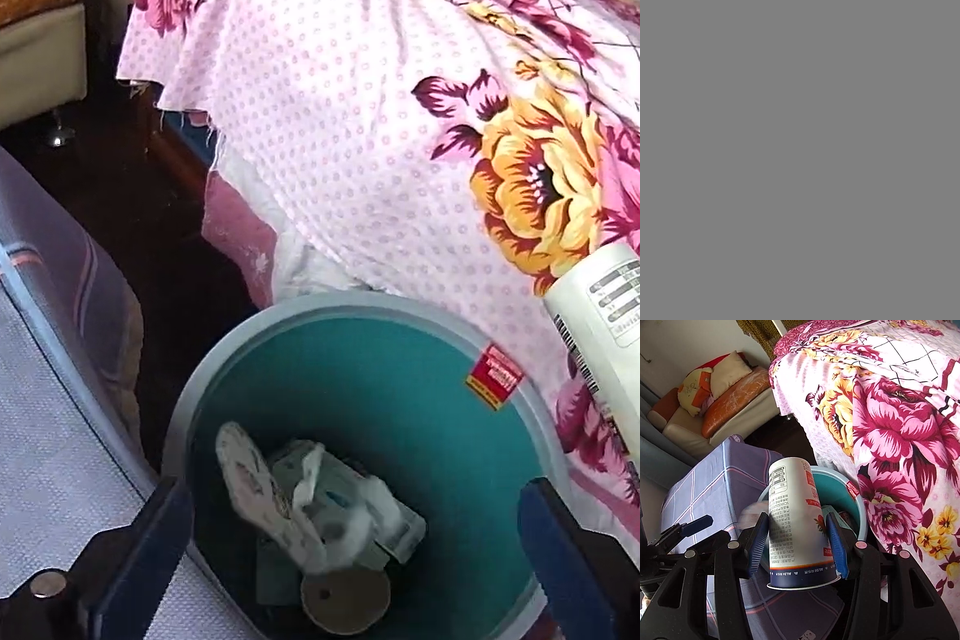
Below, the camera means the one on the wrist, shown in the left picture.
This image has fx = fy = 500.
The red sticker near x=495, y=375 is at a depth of 32.1 cm.
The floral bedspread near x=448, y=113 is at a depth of 27.3 cm.
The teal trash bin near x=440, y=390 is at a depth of 35.8 cm.
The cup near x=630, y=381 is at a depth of 14.7 cm.
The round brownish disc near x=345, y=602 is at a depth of 36.2 cm.
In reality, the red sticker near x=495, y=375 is 3.4 cm wide.
